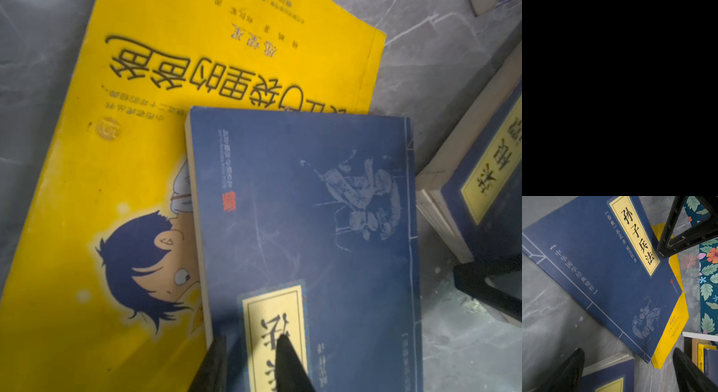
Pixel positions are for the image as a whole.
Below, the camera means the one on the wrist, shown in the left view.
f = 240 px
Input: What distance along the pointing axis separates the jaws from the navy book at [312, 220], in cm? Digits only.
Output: 3.7
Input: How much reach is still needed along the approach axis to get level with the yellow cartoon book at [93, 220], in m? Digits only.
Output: 0.030
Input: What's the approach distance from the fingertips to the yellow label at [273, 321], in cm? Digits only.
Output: 1.2
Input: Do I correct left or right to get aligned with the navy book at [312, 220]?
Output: right
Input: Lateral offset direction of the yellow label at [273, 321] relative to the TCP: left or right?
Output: right
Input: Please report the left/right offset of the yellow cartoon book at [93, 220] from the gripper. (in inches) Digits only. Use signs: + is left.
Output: 2.7
